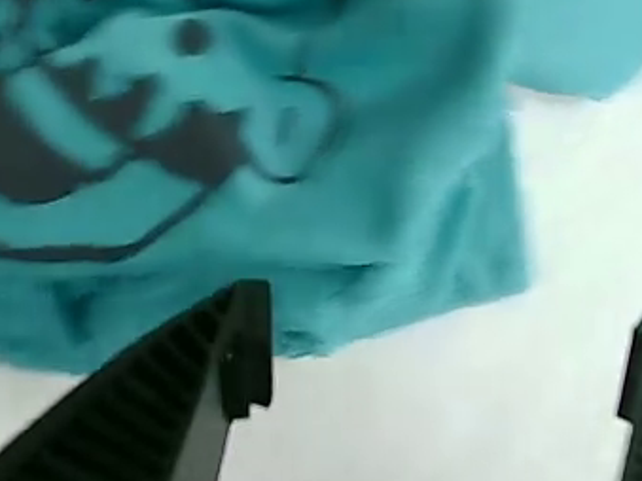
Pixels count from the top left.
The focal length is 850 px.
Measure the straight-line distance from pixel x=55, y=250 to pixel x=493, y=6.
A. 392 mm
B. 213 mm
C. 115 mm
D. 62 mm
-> C.
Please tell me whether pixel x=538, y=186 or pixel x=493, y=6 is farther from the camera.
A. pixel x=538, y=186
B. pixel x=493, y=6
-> A.
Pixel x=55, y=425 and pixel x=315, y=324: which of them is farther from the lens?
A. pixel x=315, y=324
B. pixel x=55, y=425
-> A.
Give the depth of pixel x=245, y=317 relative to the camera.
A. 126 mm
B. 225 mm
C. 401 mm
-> A.
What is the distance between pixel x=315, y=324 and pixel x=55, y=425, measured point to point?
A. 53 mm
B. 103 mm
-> B.
